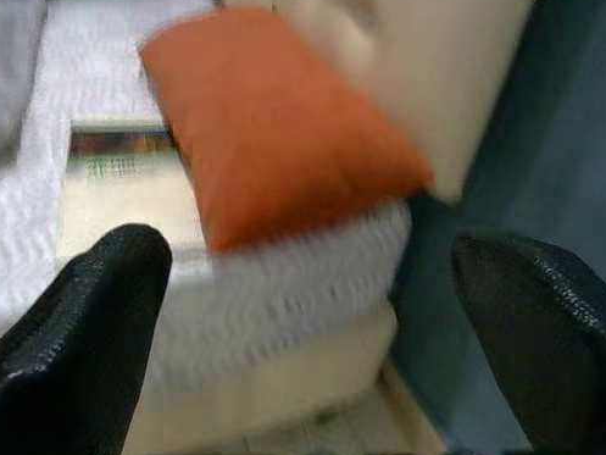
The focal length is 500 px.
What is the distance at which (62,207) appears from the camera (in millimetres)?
549

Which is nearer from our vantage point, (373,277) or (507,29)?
(507,29)

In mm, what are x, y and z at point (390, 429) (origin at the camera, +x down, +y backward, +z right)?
(355, -888, 153)

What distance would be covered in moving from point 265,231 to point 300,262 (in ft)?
0.323

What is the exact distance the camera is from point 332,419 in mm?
887

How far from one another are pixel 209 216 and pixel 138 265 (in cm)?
40.8

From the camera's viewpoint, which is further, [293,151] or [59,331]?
[293,151]

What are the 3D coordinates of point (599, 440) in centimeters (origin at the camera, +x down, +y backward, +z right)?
(2.7, -6.6, 3.8)

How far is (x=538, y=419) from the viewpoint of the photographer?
0.079m

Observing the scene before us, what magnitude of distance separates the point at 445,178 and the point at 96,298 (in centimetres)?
52.3

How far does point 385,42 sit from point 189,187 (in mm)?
282

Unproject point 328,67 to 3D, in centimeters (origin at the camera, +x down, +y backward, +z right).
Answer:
(-19.9, -61.4, 3.2)

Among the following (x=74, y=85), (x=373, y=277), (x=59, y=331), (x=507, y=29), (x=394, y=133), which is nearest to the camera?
(x=59, y=331)

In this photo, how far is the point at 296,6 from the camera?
763mm

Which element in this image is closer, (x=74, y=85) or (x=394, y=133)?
(x=394, y=133)

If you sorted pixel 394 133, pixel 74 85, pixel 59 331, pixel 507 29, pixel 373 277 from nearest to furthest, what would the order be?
pixel 59 331 → pixel 507 29 → pixel 394 133 → pixel 373 277 → pixel 74 85

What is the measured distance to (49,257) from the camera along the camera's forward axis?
0.497 metres

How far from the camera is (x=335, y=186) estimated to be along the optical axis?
1.621 ft

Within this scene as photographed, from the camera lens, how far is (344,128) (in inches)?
20.17

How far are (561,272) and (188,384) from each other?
22.72 inches

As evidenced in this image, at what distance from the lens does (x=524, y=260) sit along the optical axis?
8.1 cm

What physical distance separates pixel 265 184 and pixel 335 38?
28.4 cm

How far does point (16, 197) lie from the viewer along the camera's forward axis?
55.5 centimetres
